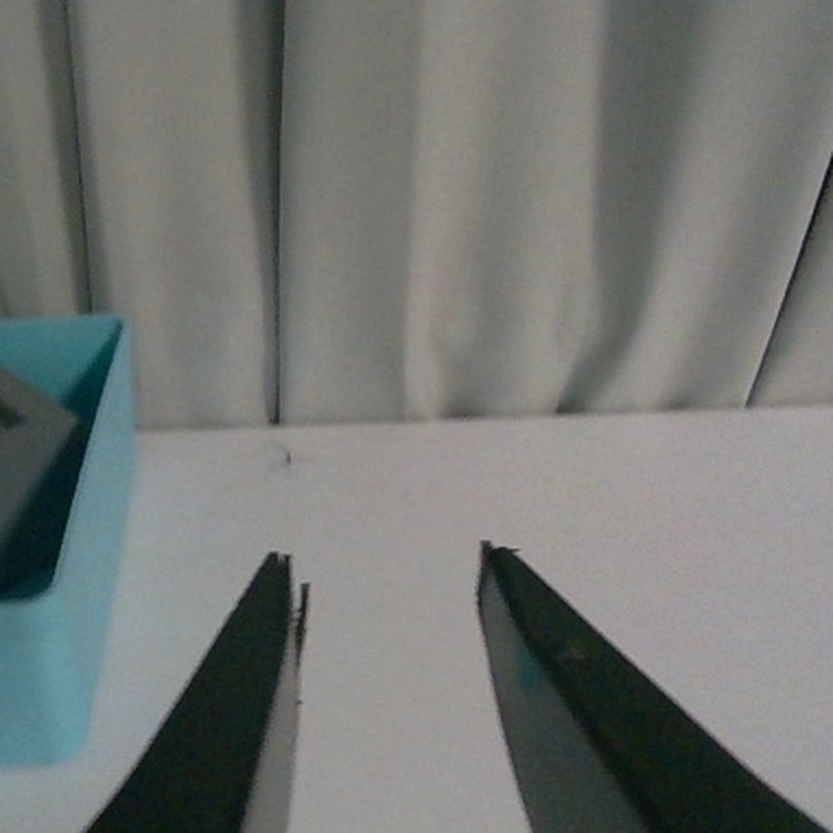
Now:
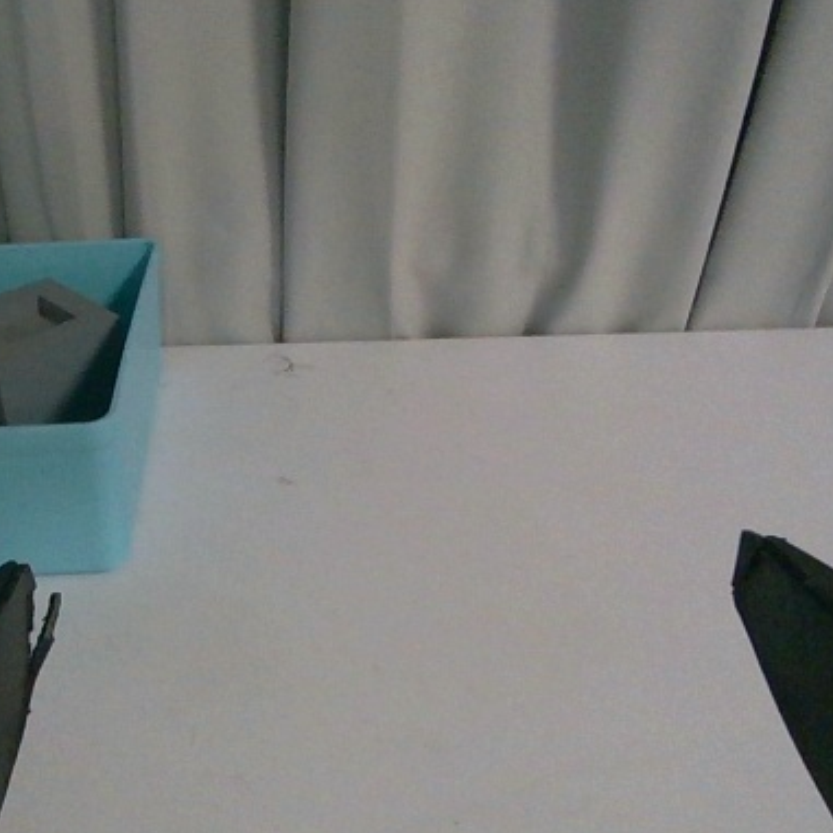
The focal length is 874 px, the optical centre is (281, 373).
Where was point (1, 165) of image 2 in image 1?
out of view
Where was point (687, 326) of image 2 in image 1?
[749, 402]
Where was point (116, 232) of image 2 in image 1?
[81, 300]
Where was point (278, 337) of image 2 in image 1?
[273, 419]
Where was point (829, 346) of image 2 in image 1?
out of view
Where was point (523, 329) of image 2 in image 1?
[558, 406]
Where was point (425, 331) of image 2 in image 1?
[444, 410]
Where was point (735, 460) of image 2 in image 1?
[831, 583]
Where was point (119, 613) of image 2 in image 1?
[72, 827]
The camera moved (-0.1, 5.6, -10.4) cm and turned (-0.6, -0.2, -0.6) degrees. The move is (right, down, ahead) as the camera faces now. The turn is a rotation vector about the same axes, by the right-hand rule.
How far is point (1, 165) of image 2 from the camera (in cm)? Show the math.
In image 1: out of view, so can't triangulate
Depth ≈ 62.2 cm
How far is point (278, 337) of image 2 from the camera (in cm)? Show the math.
In image 1: (273, 419)
Lens distortion: small
Corrected for the turn = (273, 419) rotated by (0.6, 0.2, 0.6) degrees = (276, 410)
Parallax in y = 410 − 337 = 73 px
Pixels from centre = 410 − 373 = 37 px
Depth = (focal length × move down − pixels from centre × move ahead) / parallax = (874 × 5.6 − 37 × (-10.4)) / 73 = (4894.4 − (-384.8)) / 73 = 5279.2 / 73 = 72.3 cm
